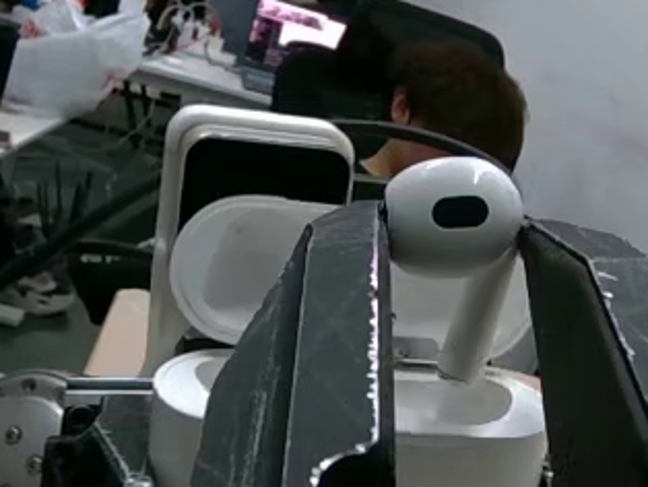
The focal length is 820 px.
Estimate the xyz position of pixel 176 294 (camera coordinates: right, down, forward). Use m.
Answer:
(-0.033, 0.011, 0.193)

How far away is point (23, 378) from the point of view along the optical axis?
27.4 centimetres

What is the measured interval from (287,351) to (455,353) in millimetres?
64

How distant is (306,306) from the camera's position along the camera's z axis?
72 millimetres

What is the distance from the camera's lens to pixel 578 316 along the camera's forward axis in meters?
0.08

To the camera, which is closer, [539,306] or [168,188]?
[539,306]

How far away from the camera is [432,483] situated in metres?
0.12

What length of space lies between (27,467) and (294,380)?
0.22 metres

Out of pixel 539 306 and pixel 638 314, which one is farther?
pixel 539 306

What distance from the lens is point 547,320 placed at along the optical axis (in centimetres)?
8.8

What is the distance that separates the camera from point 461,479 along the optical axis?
122mm

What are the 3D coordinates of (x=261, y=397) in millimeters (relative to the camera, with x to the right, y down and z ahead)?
(-5, 12, 65)

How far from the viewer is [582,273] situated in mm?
77

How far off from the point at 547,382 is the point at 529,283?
0.01 m

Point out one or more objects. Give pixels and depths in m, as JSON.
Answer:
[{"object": "earbud", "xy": [457, 236], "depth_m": 0.104}]

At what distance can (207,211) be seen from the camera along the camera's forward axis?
193mm

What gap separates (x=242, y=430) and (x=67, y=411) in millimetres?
218
